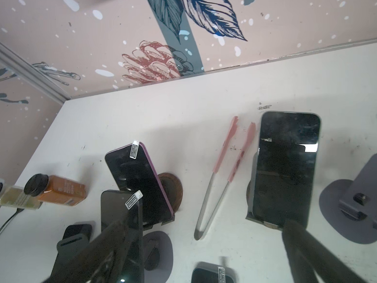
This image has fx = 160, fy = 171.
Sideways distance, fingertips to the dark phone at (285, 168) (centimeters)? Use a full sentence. The lateral offset of the dark phone at (285, 168) from the gripper fingertips is 11 centimeters to the right.
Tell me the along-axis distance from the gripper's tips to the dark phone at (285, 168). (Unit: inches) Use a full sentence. Moving straight along its axis, the tool tip reaches the level of the dark phone at (285, 168) after 4 inches.
